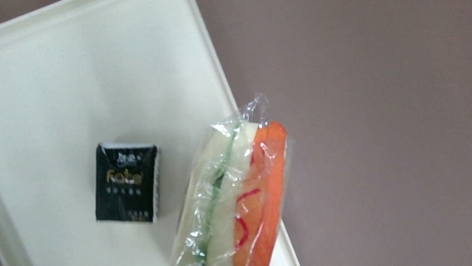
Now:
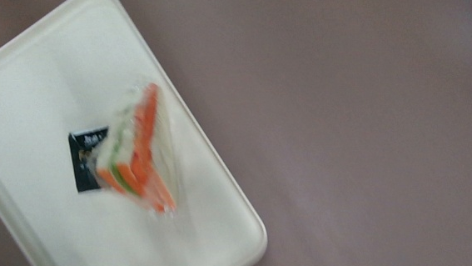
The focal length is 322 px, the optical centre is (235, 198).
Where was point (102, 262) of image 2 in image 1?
out of view
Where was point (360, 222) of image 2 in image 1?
out of view
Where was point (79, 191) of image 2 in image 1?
[98, 219]
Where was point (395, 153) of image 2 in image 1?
[465, 238]
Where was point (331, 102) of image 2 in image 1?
[410, 168]
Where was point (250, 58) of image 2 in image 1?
[330, 98]
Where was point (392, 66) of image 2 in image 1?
out of view
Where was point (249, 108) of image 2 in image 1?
[318, 156]
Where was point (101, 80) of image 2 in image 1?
[148, 83]
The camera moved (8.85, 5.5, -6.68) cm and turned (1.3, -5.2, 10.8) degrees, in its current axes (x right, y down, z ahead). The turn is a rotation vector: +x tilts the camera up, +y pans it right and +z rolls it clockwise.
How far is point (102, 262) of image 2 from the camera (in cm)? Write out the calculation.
In image 1: out of view, so can't triangulate
Depth by eye ≈ 39.9 cm
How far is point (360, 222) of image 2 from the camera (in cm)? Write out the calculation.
In image 1: out of view, so can't triangulate
Depth by eye ≈ 39.0 cm
